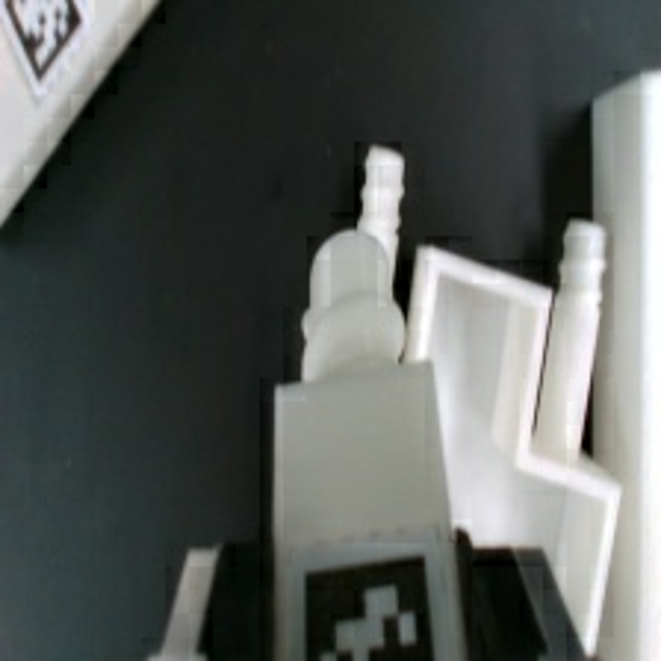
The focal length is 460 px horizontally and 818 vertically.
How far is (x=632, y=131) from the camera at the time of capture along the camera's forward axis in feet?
0.482

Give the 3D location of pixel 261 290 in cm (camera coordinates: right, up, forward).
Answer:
(-2.9, 0.8, 18.0)

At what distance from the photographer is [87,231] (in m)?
0.180

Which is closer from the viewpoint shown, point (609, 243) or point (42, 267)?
point (609, 243)

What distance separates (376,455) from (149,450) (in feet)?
0.438

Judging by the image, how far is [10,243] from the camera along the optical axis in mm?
181

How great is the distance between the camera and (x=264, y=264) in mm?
179

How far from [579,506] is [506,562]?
109 millimetres

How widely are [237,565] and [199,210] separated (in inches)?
4.54

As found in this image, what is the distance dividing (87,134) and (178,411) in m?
0.069

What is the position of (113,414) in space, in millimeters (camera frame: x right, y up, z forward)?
(-87, -20, 185)

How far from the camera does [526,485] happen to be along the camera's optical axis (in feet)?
0.587

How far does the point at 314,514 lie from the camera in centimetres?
7.8

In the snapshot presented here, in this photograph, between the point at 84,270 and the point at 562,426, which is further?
the point at 84,270

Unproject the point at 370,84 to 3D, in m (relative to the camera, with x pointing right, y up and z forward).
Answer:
(0.013, 0.051, 0.174)

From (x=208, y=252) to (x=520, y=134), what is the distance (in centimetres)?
12.0

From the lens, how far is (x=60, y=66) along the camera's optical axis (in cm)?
15.7

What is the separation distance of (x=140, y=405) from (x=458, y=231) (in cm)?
12.9

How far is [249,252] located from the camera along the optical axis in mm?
179

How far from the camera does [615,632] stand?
0.532 ft

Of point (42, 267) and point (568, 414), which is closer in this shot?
point (568, 414)
